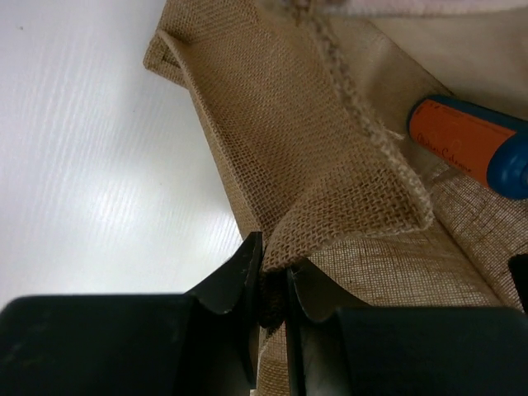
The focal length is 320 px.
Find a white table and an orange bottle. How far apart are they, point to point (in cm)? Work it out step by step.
White table: at (91, 165), depth ≈ 26.3 cm
Orange bottle: at (462, 142), depth ≈ 28.4 cm
Gap across the image ≈ 31.9 cm
Depth gap = 28.4 - 26.3 = 2.1 cm
Straight-line distance = sqrt(gap across the image^2 + depth gap^2) = sqrt(31.9^2 + 2.1^2) = 32.0 cm
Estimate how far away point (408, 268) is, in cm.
27.7
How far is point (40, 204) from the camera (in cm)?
26.1
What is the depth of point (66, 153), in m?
0.253
